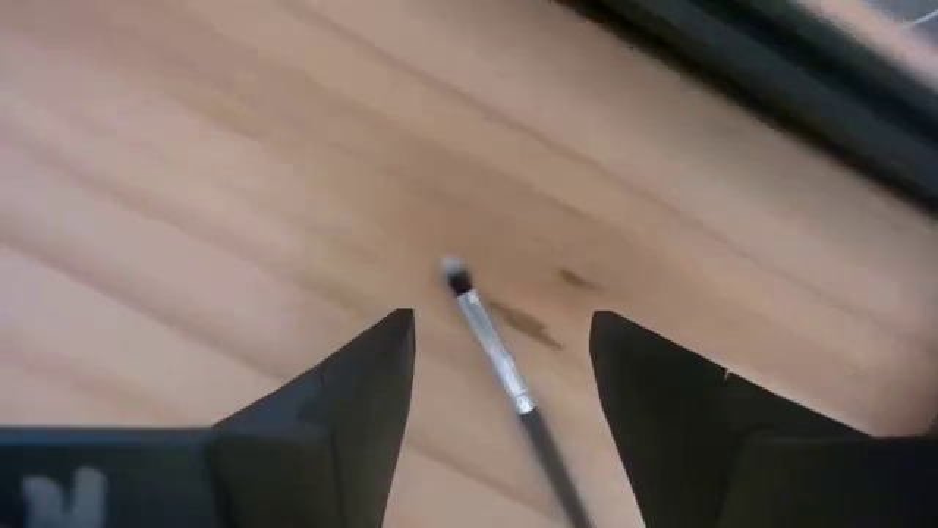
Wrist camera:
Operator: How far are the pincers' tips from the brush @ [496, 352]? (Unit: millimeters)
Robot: 34 millimeters.
